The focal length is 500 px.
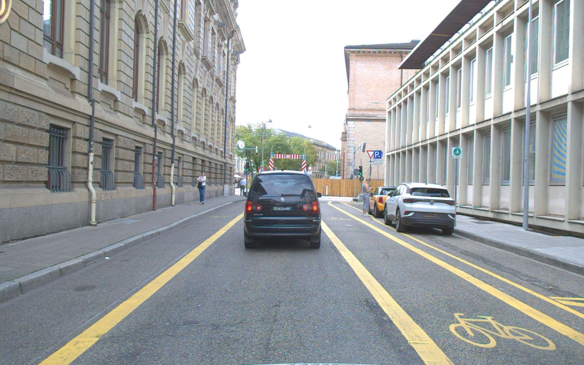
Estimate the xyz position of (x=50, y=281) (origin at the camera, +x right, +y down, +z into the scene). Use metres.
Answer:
(-3.76, 1.47, 7.79)

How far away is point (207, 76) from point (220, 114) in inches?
332

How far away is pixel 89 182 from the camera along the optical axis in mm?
14292

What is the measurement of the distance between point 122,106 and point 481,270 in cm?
1318

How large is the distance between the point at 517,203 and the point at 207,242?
12515 millimetres

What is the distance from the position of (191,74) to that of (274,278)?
961 inches

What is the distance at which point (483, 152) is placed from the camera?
2279 cm

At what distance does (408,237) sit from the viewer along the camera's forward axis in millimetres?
14822

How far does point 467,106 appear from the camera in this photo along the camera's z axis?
81.3 feet

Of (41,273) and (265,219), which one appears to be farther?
(265,219)

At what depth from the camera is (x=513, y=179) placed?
62.2 ft

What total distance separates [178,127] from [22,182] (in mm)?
16339

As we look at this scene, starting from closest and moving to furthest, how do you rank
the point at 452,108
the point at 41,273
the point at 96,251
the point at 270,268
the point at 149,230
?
the point at 41,273 < the point at 270,268 < the point at 96,251 < the point at 149,230 < the point at 452,108

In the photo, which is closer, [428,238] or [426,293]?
[426,293]

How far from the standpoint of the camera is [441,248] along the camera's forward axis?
12.4m

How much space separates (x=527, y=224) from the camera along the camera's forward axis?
56.4 feet

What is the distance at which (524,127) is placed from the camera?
1887 centimetres

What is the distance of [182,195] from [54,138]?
14618 mm

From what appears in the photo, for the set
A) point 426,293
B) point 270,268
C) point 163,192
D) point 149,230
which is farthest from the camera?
point 163,192

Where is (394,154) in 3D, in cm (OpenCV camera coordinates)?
(871, -228, 4233)

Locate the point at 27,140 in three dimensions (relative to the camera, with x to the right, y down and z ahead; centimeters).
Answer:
(-573, -87, 1080)

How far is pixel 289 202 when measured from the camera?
34.7 ft

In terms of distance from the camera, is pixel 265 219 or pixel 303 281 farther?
pixel 265 219
